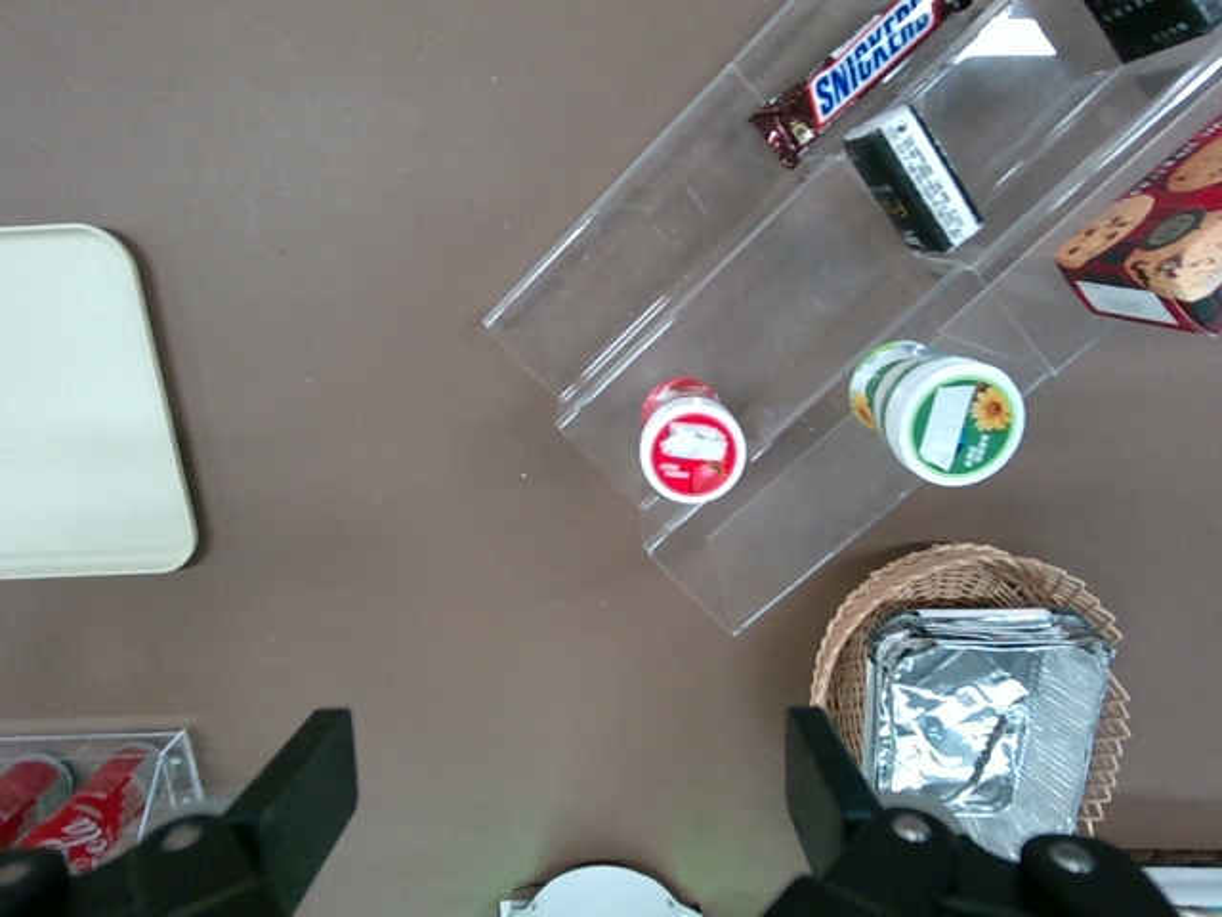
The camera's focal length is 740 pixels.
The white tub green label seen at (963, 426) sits 12.4 inches from the camera.
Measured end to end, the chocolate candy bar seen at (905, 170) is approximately 3.0 inches.
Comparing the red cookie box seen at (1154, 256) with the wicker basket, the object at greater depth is the wicker basket.
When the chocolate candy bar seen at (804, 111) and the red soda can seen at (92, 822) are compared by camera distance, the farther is the red soda can.
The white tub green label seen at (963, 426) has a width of 1.7 inches.
